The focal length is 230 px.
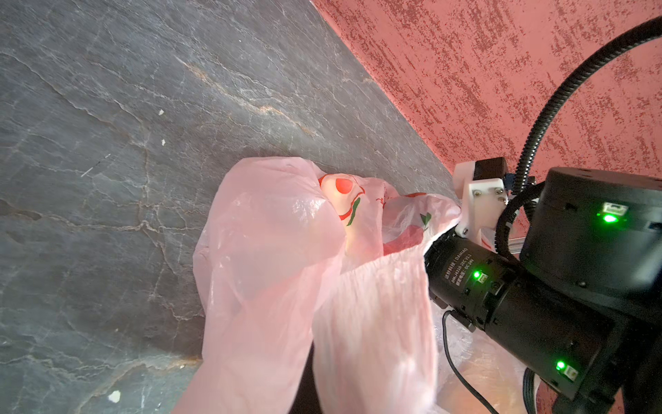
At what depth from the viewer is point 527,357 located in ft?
0.47

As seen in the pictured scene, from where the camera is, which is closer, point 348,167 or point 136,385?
point 136,385

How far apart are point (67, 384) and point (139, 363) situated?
35 millimetres

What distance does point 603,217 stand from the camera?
11.3 cm

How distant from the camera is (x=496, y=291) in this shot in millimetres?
164

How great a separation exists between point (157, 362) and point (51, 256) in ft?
0.32

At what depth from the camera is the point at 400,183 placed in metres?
0.45

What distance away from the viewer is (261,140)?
0.28 meters

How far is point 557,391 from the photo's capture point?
0.443ft

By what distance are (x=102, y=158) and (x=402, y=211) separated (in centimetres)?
25.9

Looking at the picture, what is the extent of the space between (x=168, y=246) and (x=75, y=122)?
0.366 feet

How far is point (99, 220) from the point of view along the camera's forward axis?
0.17 metres

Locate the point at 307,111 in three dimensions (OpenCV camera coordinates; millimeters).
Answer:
(-31, -130, 344)

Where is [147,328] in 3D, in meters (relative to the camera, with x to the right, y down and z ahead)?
(-0.134, 0.085, 0.172)

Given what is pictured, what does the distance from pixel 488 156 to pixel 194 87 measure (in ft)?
2.10

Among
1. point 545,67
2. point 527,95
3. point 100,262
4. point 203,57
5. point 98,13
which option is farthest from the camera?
point 527,95

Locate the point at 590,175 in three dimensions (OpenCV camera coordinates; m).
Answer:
(0.140, -0.015, 0.125)

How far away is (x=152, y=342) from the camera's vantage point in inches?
6.78

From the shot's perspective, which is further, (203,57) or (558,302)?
(203,57)

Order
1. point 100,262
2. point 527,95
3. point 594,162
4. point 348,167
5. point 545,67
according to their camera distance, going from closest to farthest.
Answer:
point 100,262 < point 348,167 < point 545,67 < point 527,95 < point 594,162

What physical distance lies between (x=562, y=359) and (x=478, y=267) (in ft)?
0.20

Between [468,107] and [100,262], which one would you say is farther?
[468,107]

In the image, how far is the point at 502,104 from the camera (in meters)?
0.49
